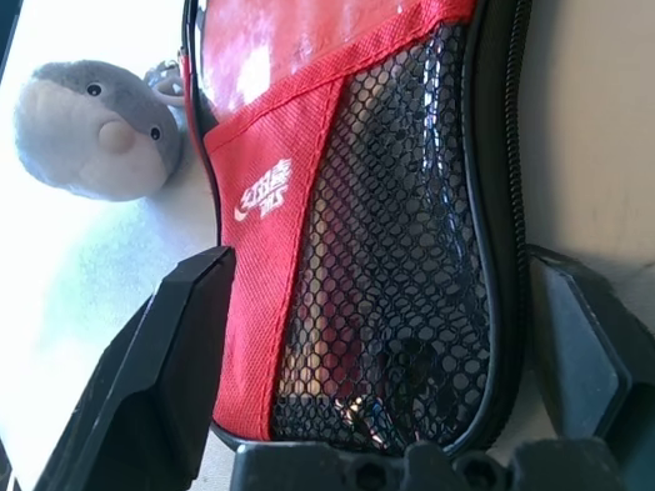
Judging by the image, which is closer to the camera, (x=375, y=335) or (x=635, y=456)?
(x=635, y=456)

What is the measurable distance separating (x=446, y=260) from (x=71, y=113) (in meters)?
0.182

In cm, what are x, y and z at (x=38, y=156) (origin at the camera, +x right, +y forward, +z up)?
(-13.3, 22.6, 4.1)

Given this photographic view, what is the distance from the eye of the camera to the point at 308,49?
0.172 meters

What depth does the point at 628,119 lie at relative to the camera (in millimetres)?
121

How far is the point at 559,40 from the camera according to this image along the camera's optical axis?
0.451ft

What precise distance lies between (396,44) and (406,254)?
0.063m

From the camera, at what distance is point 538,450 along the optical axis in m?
0.061

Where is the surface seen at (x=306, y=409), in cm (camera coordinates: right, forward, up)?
(-0.6, 14.7, -4.8)

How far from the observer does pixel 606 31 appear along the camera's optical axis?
129 millimetres

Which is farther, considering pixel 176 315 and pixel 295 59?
pixel 295 59

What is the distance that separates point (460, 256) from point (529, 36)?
74mm

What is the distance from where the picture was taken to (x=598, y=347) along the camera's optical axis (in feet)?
0.271

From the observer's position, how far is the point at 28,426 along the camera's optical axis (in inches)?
13.91

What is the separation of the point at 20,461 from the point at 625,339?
400mm

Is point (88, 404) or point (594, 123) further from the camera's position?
point (594, 123)

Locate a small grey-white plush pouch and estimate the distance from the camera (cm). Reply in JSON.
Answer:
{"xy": [96, 128], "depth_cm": 22.1}

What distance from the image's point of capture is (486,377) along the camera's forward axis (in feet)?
0.386
